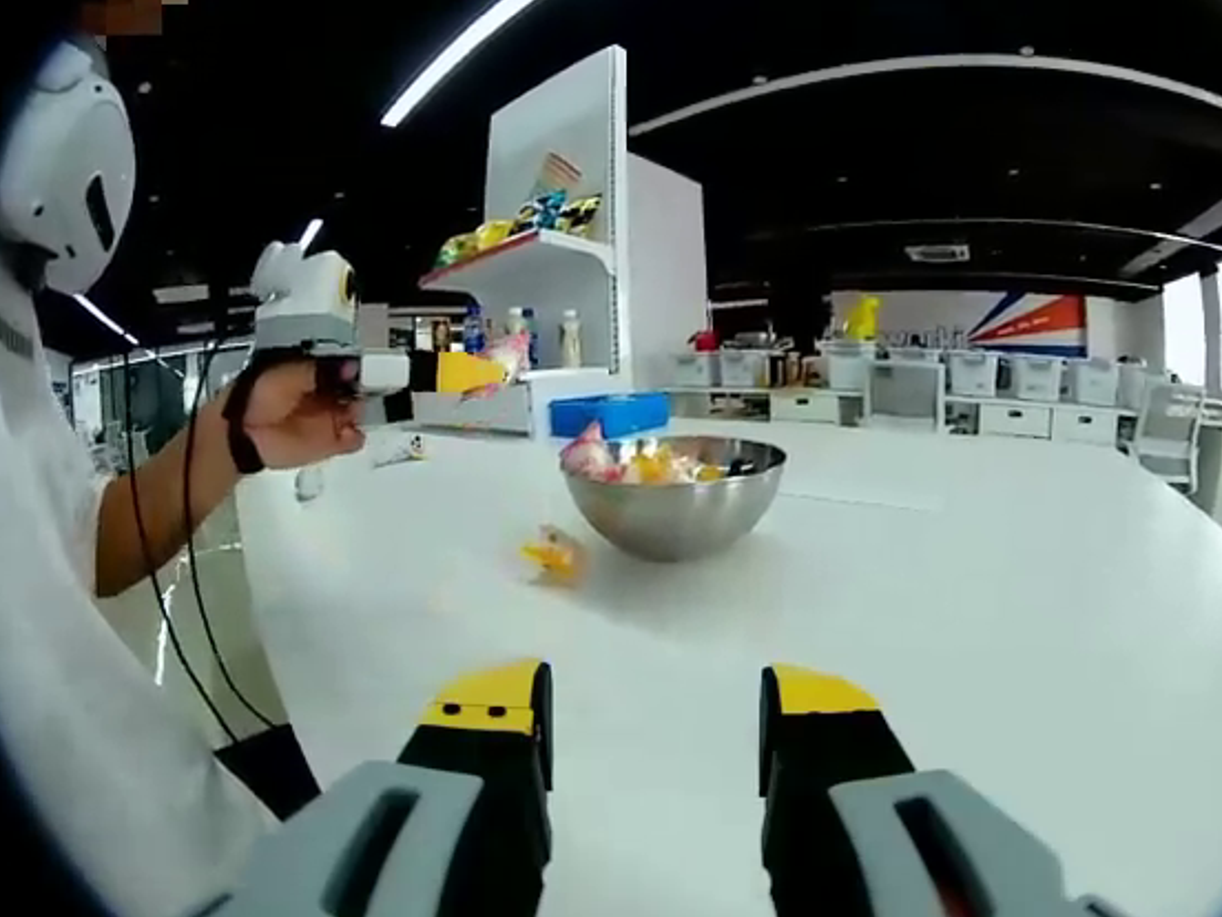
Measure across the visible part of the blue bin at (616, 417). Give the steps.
Actual span ≈ 31.9 cm
Edge pixels: (547, 420), (669, 414)
Apparent span = √((669 - 547)² + (420 - 414)²) = 122 px
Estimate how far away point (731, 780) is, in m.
0.162
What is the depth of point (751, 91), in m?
2.345
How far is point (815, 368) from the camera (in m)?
2.661
